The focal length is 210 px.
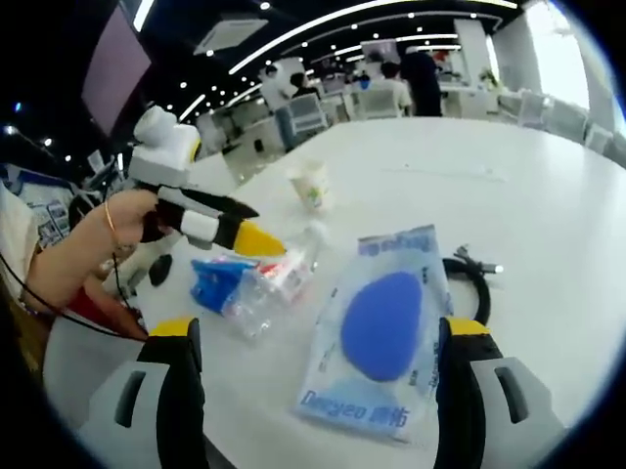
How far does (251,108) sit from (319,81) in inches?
82.53

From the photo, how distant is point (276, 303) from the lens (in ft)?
0.825

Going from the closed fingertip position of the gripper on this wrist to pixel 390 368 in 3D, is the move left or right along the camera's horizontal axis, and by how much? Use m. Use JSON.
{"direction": "right", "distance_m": 0.048}

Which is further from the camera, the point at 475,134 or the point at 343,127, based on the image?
the point at 343,127

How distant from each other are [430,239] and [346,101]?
3.711 meters

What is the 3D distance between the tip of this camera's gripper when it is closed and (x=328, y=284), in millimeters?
125

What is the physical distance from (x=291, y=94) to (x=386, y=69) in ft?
5.628

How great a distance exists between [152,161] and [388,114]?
2.514 metres

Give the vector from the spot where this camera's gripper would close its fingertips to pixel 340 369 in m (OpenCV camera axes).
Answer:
(0.010, 0.069, 0.026)

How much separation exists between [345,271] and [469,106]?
307.2cm

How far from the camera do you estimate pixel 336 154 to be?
626 mm

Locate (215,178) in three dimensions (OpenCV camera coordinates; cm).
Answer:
(-101.5, -52.3, 185.2)

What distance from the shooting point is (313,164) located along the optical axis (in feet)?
1.242

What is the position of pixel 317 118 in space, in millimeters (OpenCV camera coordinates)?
(0, -1548, 2576)

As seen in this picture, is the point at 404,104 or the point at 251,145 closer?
the point at 404,104

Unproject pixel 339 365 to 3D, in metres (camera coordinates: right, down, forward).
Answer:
(0.020, 0.122, 0.157)

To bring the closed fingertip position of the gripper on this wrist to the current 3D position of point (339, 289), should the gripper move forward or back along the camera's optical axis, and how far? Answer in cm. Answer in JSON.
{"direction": "forward", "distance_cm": 9.7}

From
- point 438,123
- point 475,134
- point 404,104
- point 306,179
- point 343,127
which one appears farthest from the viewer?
point 404,104

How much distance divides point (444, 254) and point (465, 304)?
75 mm

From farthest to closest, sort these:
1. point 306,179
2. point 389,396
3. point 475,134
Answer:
point 475,134
point 306,179
point 389,396

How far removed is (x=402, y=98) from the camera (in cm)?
187.5

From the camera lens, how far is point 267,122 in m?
4.161

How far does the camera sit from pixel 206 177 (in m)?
1.791

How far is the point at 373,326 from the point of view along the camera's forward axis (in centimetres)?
17.3

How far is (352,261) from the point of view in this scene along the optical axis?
252 mm

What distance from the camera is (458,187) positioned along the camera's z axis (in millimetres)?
317

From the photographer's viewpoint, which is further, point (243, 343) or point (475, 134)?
point (475, 134)
